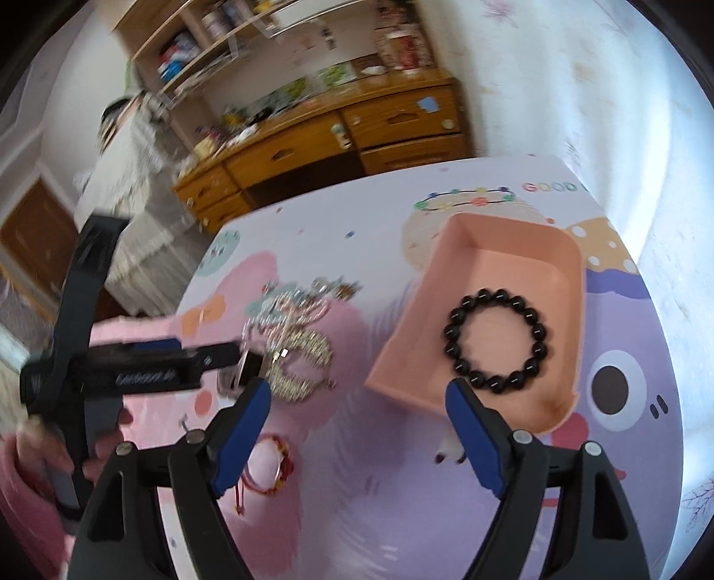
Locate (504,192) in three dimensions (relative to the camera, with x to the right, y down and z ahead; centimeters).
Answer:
(18.8, -14.7, 29.3)

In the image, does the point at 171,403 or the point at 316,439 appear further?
the point at 171,403

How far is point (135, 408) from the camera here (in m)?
0.33

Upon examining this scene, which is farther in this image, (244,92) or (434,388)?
(244,92)

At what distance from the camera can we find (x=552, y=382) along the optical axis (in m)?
0.16

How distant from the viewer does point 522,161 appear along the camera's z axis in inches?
12.52

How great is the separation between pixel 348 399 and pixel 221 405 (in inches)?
6.16

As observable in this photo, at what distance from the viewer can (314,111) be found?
0.67m

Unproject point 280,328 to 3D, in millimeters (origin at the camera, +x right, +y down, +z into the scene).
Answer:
(-86, 24, 297)

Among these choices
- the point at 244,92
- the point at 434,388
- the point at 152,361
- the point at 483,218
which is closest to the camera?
the point at 152,361

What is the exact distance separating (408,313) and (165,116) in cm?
146.0

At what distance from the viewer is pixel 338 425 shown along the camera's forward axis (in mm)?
212

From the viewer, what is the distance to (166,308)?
156.1cm

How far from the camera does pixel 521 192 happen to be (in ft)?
0.93

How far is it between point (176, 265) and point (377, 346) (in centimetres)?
145.4

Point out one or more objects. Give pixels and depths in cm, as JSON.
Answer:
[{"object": "tray", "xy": [527, 241], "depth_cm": 21.4}]

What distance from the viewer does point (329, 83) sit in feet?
3.16

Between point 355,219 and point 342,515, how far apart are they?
342 mm
